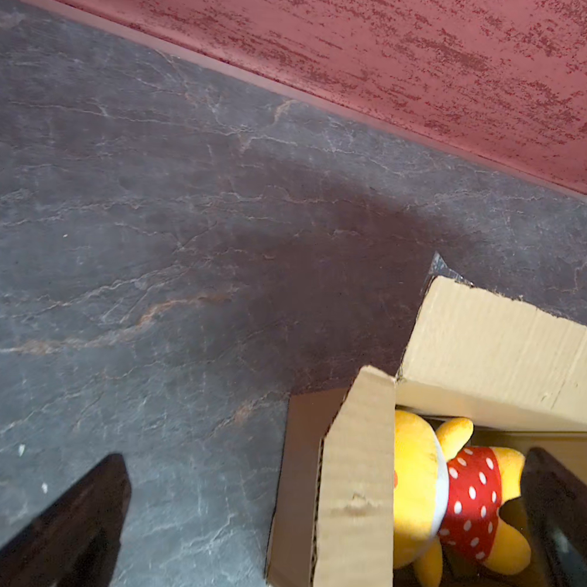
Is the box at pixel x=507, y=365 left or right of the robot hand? right
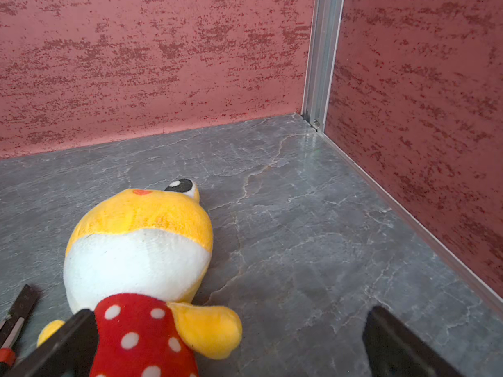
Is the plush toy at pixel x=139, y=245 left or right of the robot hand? left
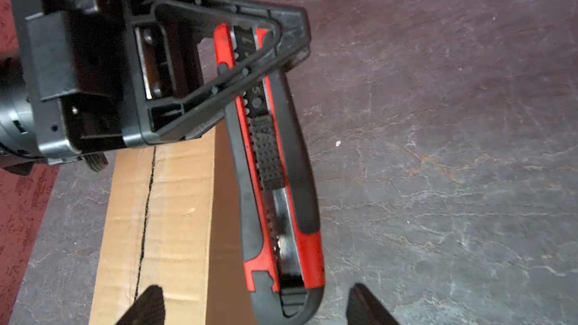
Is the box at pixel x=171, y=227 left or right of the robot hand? left
